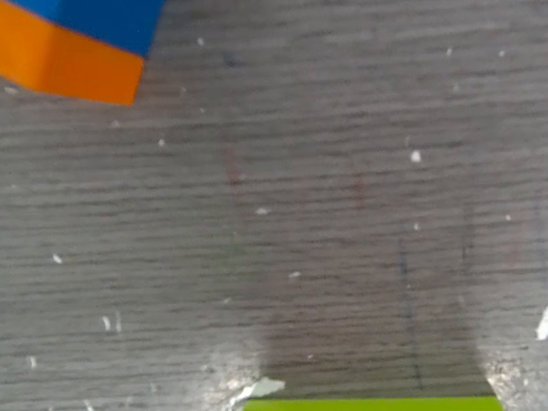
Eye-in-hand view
Where along the depth axis is the spot at <183, 162>, counting from the camera? Tell me briefly.
=> Maybe 11.1 centimeters.
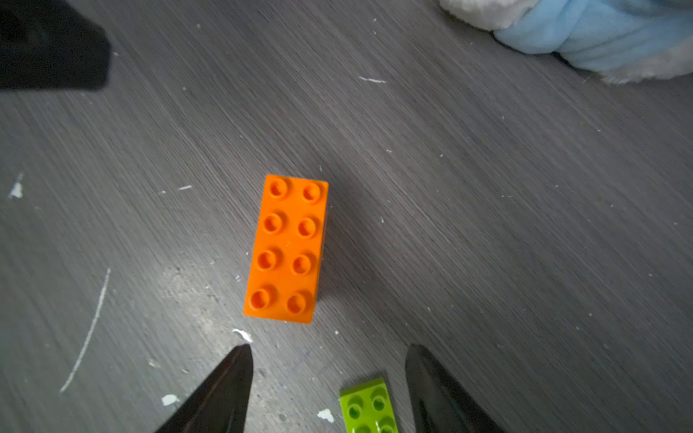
Where along the depth axis is the spot at <445, 190>, counting from the camera? Tell me briefly.
=> Maybe 18.4 centimeters.
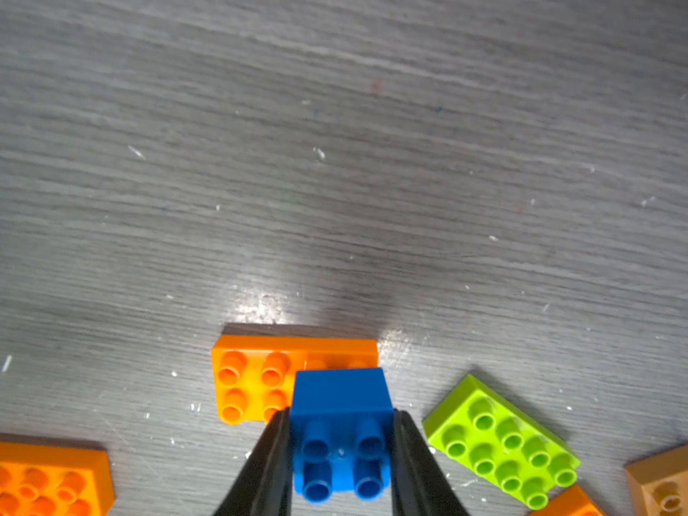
Where along the depth axis is the spot at <342, 248>, counting from the camera? Tell me briefly.
=> Maybe 10.6 centimeters.
